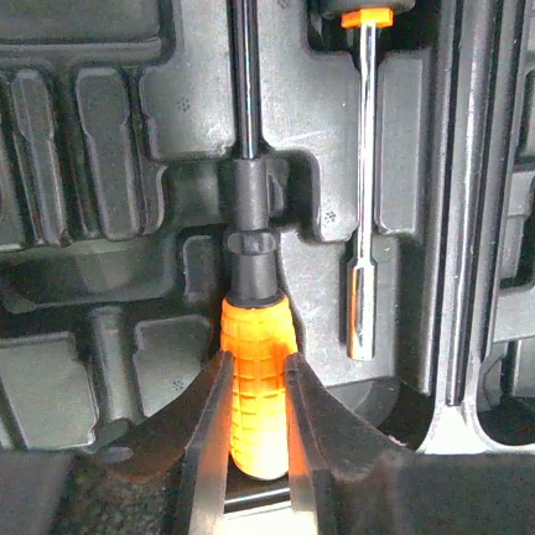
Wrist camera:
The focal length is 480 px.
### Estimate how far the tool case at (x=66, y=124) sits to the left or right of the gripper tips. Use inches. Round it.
Roughly 2 inches left.

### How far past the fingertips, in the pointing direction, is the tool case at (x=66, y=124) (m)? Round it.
Still 0.03 metres.

